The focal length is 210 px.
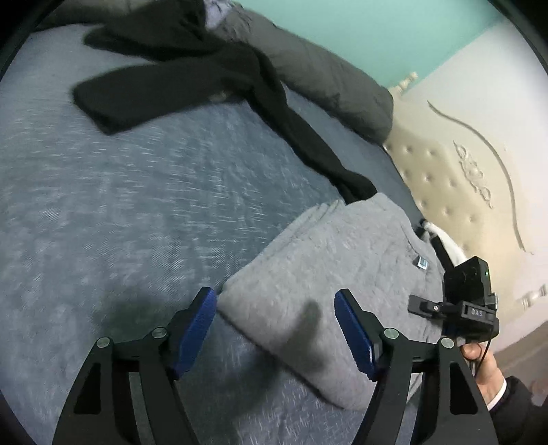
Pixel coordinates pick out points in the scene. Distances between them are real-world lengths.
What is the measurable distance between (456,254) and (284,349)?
730mm

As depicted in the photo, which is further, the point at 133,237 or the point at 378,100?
the point at 378,100

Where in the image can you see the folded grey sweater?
[328, 274]

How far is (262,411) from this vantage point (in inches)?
5.47

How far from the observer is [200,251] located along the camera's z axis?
0.576 ft

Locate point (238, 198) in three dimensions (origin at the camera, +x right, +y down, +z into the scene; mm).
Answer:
(-41, -41, 236)

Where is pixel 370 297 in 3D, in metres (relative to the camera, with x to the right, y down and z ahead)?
(0.088, 0.058, 0.175)

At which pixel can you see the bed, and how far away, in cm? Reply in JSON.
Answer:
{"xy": [119, 212], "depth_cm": 14.0}

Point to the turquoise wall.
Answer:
(377, 30)

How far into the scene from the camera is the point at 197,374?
0.406ft

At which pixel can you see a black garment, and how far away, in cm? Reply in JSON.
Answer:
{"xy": [192, 72], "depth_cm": 22.8}

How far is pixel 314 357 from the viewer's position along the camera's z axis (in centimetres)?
14.5

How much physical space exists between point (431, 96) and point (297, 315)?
1372mm

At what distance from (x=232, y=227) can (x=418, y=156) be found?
3.634 feet

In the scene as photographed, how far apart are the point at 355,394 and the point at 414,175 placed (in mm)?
1097

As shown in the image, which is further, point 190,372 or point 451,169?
point 451,169

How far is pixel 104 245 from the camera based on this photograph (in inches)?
4.79

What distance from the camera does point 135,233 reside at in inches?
5.64

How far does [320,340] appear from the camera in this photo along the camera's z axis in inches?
5.76

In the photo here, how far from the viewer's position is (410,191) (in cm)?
92.0

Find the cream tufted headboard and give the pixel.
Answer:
[455,184]

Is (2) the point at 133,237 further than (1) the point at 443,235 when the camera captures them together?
No

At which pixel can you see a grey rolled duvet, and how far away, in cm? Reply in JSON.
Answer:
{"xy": [325, 75], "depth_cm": 62.0}
